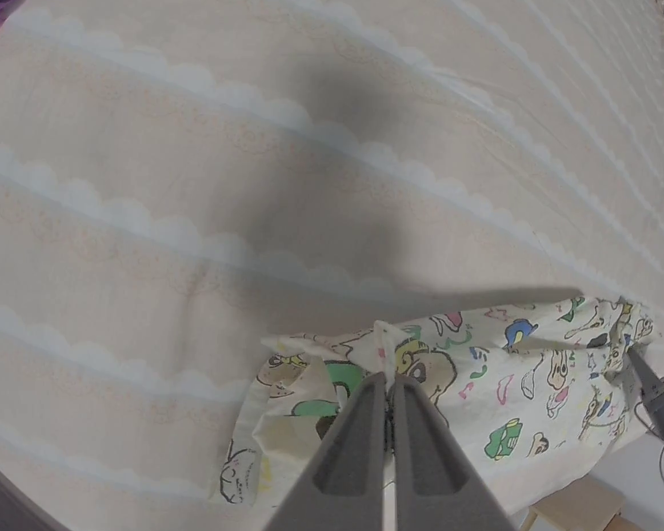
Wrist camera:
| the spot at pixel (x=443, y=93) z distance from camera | 17.0 centimetres |
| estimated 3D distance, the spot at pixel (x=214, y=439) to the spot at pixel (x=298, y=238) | 12.8 centimetres |
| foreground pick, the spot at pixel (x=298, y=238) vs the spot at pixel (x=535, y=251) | the spot at pixel (x=298, y=238) |
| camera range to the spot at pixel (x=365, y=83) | 15.7 centimetres |
